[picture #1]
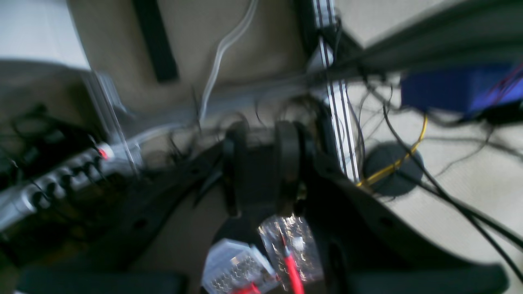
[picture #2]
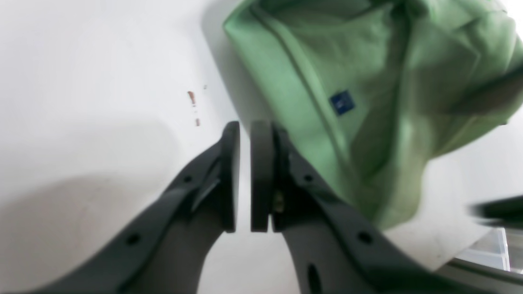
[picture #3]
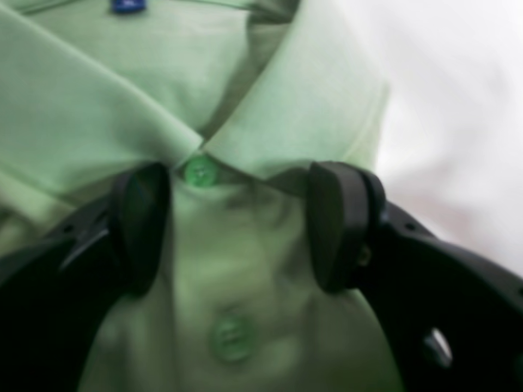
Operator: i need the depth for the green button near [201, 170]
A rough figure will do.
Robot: 104 mm
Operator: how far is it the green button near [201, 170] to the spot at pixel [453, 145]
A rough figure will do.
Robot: 124 mm
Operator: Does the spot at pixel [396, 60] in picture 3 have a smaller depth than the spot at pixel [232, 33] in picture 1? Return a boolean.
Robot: True
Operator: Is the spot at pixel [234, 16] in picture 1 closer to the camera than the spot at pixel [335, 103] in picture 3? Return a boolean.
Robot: False
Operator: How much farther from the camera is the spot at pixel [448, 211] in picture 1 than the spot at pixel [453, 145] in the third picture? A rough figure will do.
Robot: 752 mm
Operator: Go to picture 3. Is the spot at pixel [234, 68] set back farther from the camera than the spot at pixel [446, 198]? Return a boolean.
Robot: False
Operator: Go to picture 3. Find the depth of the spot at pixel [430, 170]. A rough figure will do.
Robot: 146 mm
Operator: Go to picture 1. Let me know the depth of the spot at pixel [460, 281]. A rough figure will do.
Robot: 42 mm
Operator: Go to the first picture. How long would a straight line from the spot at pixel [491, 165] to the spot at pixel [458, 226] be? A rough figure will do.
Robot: 276 mm
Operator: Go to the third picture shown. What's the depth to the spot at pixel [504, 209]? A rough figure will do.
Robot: 145 mm
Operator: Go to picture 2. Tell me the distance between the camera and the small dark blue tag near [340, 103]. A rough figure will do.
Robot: 196 mm
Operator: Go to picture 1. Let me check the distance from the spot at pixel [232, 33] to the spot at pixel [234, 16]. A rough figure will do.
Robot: 25 mm
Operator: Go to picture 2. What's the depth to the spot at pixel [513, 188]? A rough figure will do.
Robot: 261 mm
